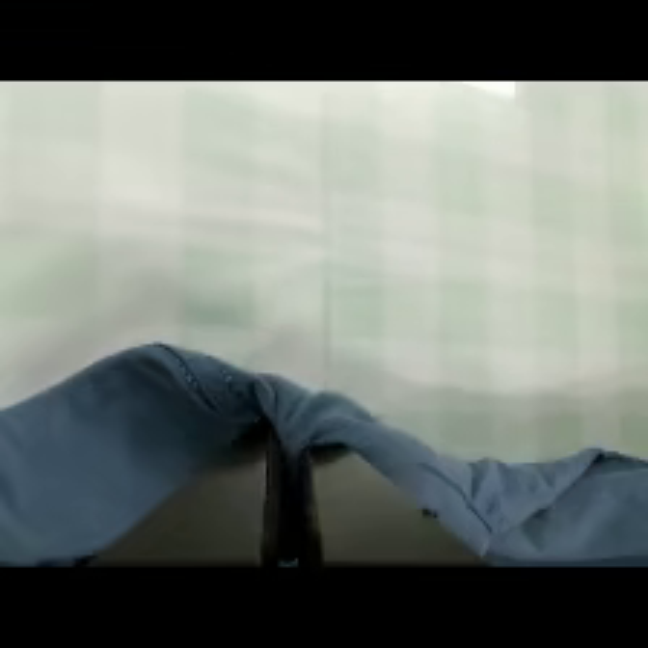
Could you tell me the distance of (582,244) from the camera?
0.47m

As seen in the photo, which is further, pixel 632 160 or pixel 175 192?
pixel 632 160

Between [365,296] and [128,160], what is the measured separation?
0.475ft

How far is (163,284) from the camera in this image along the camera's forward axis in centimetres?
33.3

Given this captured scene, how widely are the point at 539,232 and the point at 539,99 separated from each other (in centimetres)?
9.1

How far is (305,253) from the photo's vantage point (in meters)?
0.37

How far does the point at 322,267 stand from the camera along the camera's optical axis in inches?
14.83

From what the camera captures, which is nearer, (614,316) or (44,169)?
(44,169)

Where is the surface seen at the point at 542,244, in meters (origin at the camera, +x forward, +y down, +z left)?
(0.457, -0.060, -0.158)

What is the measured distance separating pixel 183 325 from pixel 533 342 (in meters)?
0.23

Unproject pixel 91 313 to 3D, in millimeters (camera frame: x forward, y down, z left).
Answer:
(316, -10, 96)

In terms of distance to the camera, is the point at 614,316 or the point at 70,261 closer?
the point at 70,261

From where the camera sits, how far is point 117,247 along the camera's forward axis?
325 mm

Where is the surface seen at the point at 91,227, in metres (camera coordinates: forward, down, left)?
(0.320, -0.050, 0.097)

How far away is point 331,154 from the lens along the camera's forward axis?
0.39 meters

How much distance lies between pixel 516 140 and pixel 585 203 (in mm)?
72

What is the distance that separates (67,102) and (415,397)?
23.6 cm

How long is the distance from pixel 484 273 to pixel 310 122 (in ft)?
0.47

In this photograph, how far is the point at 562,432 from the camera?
0.45 metres

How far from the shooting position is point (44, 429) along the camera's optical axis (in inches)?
11.45

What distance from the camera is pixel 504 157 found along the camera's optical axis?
0.45m
